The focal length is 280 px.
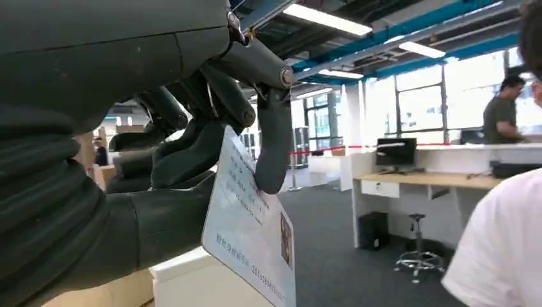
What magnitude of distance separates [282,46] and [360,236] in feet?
11.29

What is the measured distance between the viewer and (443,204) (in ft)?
8.25

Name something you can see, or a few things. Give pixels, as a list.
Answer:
- card [251,227]

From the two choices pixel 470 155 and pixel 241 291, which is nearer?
pixel 241 291

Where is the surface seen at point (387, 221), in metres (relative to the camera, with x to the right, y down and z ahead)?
(1.282, 0.726, 3.036)

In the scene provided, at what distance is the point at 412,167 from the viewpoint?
2.83 meters

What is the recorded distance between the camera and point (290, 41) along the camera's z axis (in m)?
4.74

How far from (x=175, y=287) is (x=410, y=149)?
288.6 cm

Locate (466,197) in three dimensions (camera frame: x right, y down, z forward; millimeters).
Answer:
(1666, 355, 2331)

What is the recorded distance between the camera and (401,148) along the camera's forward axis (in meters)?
2.87

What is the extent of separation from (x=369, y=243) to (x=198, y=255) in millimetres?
2857

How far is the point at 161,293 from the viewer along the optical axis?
37.5 cm

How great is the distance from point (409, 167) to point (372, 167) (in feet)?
1.23

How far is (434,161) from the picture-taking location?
2.73 m

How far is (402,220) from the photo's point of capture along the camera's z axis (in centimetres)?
288.8

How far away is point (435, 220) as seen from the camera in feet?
8.56
